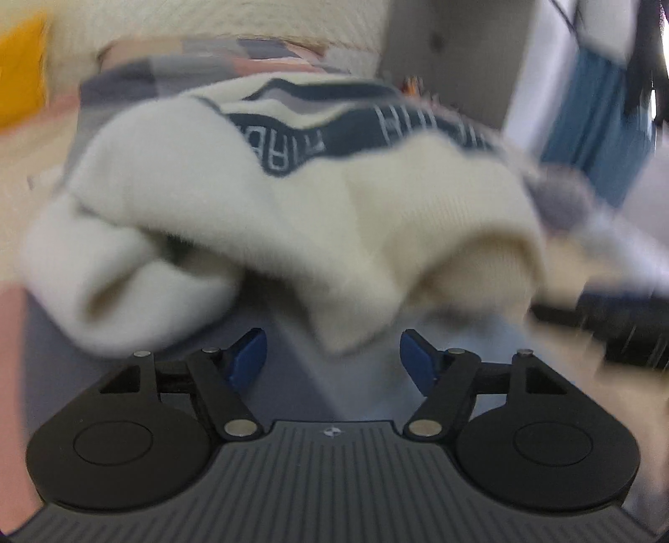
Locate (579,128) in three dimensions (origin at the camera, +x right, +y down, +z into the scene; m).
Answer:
(1.394, -0.746, 1.235)

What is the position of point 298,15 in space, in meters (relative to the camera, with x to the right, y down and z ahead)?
(-0.107, -0.752, 0.735)

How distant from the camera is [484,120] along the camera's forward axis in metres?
1.119

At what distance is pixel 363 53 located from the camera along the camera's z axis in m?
0.940

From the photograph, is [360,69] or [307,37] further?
[360,69]

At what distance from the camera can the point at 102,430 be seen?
47mm

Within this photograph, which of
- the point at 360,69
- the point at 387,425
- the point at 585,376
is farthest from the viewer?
the point at 360,69

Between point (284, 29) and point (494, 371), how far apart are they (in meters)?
1.007

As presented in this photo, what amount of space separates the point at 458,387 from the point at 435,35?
1.475 metres

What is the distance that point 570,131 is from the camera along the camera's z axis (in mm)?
1270

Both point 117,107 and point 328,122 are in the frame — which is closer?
point 328,122

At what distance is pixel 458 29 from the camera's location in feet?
3.386

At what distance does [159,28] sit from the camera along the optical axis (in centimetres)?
55.2

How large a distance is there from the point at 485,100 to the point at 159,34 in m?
1.218

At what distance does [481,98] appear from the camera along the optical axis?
3.580 ft

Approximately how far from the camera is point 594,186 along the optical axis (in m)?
1.308

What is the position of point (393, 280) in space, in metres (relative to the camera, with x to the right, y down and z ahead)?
(0.028, 0.009, 0.145)

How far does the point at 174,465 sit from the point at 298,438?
26 millimetres

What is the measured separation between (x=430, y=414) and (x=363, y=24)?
3.871ft

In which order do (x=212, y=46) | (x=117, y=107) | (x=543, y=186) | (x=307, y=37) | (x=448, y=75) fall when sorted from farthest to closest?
(x=448, y=75), (x=307, y=37), (x=212, y=46), (x=543, y=186), (x=117, y=107)

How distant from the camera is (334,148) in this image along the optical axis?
20.6cm

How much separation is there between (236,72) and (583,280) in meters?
0.614

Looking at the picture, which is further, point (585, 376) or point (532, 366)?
point (585, 376)
